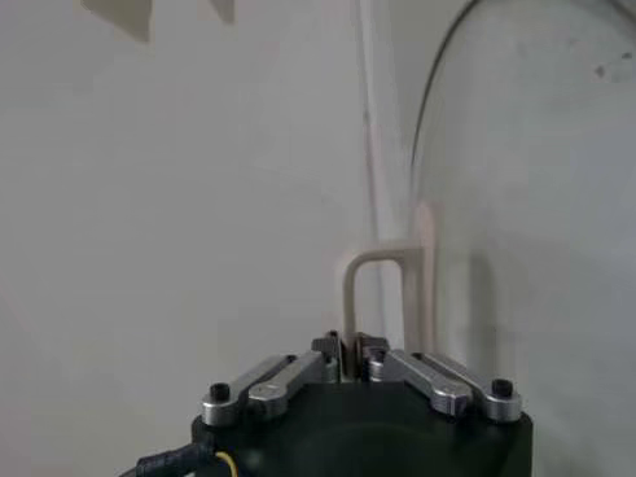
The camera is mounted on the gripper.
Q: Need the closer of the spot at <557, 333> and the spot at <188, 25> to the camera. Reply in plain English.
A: The spot at <557, 333>, I think.
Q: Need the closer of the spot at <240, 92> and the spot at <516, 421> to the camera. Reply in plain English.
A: The spot at <516, 421>, I think.
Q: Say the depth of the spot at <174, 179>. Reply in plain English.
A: I'd estimate 57.3 cm.
